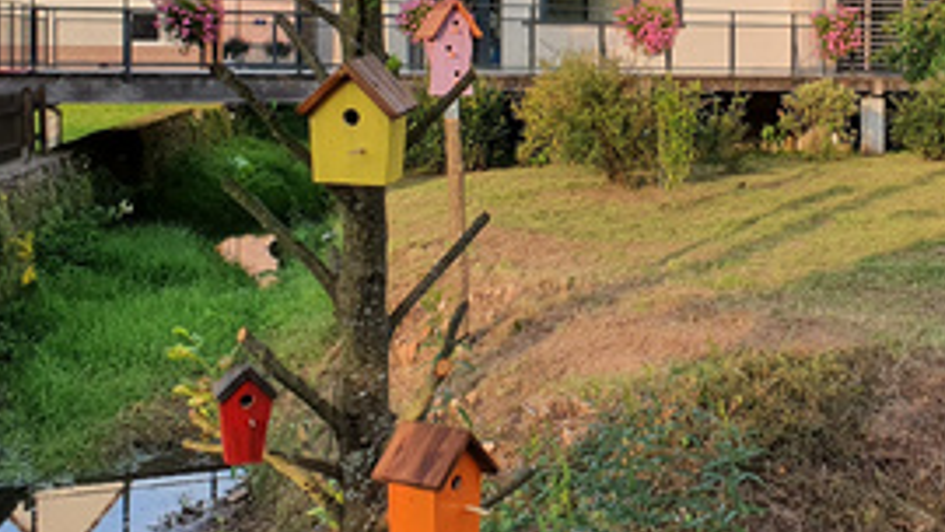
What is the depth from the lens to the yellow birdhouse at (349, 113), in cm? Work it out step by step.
Opposite edges: (357, 57), (356, 187)
Real size across the line of sight ≈ 31.6 cm
Apparent size = sqrt((357 - 356)^2 + (187 - 57)^2) = 130 px
Focal length ≈ 1770 px
Depth = focal length * real size / apparent size = 1770 * 31.6 / 130 = 430.2 cm
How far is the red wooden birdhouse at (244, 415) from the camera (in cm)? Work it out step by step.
Opposite edges: (240, 365), (253, 465)
Real size across the line of sight ≈ 26.3 cm
Apparent size = sqrt((253 - 240)^2 + (465 - 365)^2) = 101 px
Depth = focal length * real size / apparent size = 1770 * 26.3 / 101 = 460.9 cm
